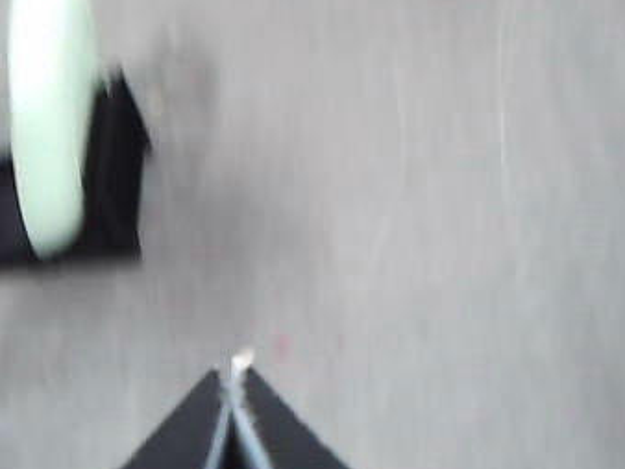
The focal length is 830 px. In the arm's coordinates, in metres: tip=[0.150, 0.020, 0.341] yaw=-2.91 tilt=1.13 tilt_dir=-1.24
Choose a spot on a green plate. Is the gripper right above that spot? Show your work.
Green plate: at (50, 100)
Spot straight below the gripper: below the image
Offset right in the image ≈ -0.136 m
Offset up in the image ≈ 0.301 m
Image right, in the arm's axes = (cos(yaw), sin(yaw)) = (cos(-2.91), sin(-2.91)) = (-0.973, -0.230)
Image up, in the arm's axes = (-sin(yaw), cos(yaw)) = (0.230, -0.973)
Move = offset right · image right + offset up · image up = -0.136 · (-0.973, -0.230) + 0.301 · (0.230, -0.973) = (0.202, -0.262) m
Target = tip + move = (0.150, 0.020) + (0.202, -0.262) = (0.352, -0.242) m
Length of the move = √(0.202² + (-0.262)²) = 0.331 m
Lined up (within 0.02 m)? 0.331 ≥ 0.02, so no
